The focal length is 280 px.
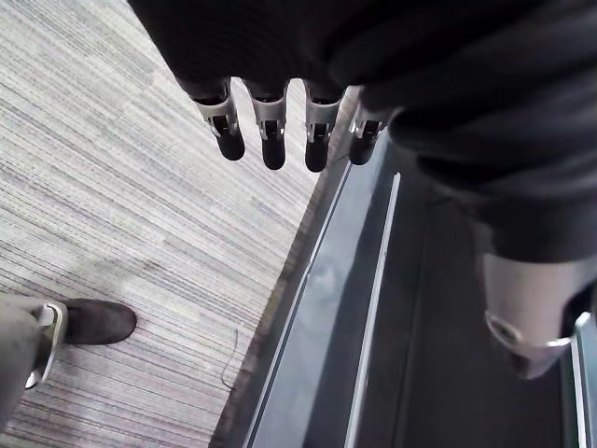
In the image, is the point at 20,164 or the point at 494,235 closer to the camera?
the point at 494,235

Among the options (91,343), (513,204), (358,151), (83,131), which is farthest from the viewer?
(83,131)

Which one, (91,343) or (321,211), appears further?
(321,211)

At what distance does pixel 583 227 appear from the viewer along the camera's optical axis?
0.064 m

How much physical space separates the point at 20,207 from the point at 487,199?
0.613m

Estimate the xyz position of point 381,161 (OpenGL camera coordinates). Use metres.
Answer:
(0.202, 0.189, -0.759)

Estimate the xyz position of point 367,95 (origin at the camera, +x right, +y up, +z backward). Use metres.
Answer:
(0.015, 0.034, -0.070)

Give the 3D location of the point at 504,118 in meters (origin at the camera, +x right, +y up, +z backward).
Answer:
(0.037, 0.021, -0.053)

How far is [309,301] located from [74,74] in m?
0.605

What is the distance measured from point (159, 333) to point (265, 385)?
0.215m

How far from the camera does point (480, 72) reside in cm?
4.9

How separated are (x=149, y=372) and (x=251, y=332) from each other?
19.3 cm

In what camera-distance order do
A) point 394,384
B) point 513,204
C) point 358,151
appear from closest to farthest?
point 513,204
point 358,151
point 394,384

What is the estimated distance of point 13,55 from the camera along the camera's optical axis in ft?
1.548

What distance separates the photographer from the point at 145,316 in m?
0.502

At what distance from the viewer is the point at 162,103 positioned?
0.600 meters

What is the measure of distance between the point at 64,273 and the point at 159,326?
0.169 m

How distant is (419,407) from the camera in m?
0.560

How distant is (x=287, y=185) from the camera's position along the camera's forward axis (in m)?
0.739

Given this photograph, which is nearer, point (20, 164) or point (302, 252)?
point (20, 164)

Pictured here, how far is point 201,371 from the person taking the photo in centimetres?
53.5

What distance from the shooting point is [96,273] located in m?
0.476

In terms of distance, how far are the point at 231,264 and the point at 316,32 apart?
583 millimetres
